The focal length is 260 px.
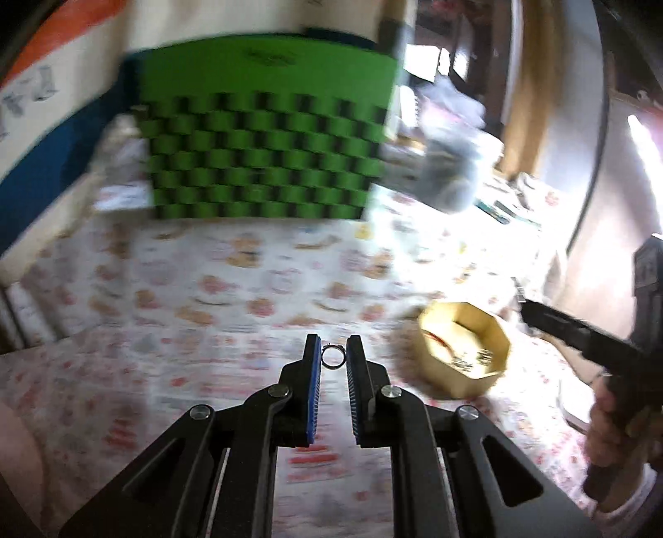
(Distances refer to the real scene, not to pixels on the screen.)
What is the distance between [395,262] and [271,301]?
135mm

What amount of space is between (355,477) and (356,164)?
0.783 feet

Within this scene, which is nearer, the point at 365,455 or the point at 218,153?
the point at 218,153

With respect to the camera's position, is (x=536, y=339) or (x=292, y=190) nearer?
(x=292, y=190)

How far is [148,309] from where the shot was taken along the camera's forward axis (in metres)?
0.229

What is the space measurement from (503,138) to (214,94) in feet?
1.665

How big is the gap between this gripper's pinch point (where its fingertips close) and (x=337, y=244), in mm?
120

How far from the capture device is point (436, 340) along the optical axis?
289 mm

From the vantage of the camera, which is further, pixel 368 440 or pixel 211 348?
pixel 211 348

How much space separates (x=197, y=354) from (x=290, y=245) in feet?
0.477

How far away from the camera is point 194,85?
0.352 feet

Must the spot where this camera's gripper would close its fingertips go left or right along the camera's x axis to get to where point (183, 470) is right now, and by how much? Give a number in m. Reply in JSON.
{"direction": "left", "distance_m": 0.035}

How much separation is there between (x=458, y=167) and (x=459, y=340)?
8.32 inches

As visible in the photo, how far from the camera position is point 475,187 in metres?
0.242

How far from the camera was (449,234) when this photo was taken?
25.1 cm

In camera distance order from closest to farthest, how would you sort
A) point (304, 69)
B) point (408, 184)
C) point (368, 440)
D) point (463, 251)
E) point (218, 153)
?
point (368, 440) → point (304, 69) → point (218, 153) → point (463, 251) → point (408, 184)

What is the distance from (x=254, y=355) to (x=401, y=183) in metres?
0.276

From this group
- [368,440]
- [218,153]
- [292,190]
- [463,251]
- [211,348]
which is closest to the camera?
[368,440]

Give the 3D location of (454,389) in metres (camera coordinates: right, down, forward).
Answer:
(0.128, 0.116, 0.220)

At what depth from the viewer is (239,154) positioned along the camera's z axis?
0.146 m

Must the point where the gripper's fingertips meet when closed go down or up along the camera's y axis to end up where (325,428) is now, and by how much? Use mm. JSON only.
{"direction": "down", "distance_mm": 96}

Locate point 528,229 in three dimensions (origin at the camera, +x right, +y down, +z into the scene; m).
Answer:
(0.300, -0.071, 0.294)

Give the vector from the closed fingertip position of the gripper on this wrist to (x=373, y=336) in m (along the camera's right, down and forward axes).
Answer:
(0.051, 0.035, 0.156)

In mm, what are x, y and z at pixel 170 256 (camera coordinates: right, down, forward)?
(-146, -18, 201)

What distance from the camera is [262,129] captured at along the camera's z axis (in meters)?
0.139

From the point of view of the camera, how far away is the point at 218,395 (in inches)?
7.57

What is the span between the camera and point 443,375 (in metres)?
0.224
